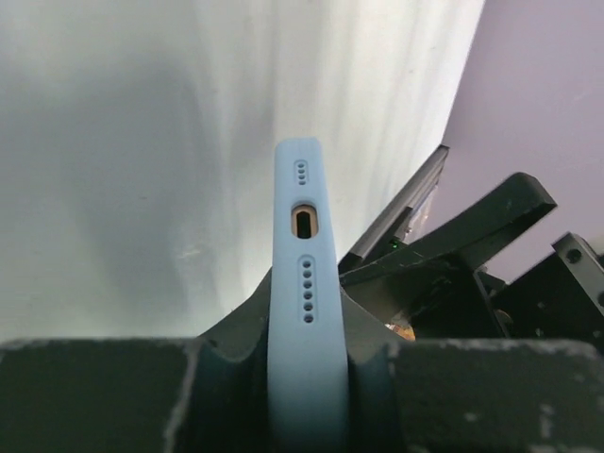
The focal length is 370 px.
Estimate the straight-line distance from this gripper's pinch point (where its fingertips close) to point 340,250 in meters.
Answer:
0.21

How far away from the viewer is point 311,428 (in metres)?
0.07

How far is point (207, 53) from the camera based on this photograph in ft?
0.43

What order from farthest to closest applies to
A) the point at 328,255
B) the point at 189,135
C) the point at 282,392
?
the point at 189,135
the point at 328,255
the point at 282,392

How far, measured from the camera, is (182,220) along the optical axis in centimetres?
15.2

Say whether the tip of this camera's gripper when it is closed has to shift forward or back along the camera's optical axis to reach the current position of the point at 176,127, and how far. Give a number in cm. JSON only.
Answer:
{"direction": "back", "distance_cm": 1.8}

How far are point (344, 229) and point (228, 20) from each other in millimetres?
234

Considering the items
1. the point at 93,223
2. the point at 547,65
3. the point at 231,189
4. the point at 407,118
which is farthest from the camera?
the point at 547,65

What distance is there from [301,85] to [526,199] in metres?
0.12

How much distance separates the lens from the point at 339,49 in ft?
0.69

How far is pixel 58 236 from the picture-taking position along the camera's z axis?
0.11 m

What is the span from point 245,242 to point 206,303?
38 mm

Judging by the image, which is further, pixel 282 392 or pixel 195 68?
pixel 195 68

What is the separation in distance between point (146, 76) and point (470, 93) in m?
0.64

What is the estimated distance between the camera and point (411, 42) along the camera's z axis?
1.015 ft

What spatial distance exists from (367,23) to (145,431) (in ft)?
0.82

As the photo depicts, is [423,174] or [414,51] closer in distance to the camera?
[414,51]

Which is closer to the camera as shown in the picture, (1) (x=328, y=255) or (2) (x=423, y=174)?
(1) (x=328, y=255)

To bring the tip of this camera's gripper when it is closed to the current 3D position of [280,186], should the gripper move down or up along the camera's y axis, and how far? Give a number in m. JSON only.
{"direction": "up", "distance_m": 0.030}

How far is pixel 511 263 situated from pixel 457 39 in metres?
0.51

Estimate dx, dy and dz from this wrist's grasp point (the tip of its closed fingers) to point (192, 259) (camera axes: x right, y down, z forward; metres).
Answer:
(-0.049, -0.004, 0.017)

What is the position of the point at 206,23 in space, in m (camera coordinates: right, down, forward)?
(-0.034, -0.070, 0.125)

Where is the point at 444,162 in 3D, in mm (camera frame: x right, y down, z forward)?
(275, -131, 723)

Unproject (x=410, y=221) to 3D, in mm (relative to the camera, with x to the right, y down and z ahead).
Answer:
(171, -13, 600)

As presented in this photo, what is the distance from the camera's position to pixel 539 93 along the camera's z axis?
578 mm

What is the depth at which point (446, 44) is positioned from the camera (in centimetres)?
41.1

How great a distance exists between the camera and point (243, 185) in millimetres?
179
